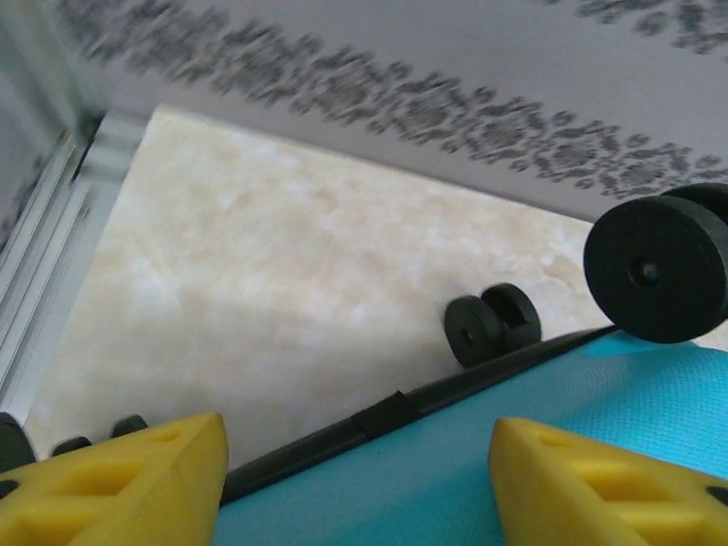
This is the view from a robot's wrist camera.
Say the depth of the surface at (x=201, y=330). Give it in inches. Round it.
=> Roughly 12 in
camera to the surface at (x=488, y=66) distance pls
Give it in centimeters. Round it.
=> Roughly 28 cm
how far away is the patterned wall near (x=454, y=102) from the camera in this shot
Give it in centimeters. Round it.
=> Roughly 31 cm
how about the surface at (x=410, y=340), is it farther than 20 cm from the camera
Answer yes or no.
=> Yes
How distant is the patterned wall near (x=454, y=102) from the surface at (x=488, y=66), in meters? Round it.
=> Roughly 0.04 m
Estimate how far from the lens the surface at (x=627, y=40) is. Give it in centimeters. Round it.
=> Roughly 25 cm
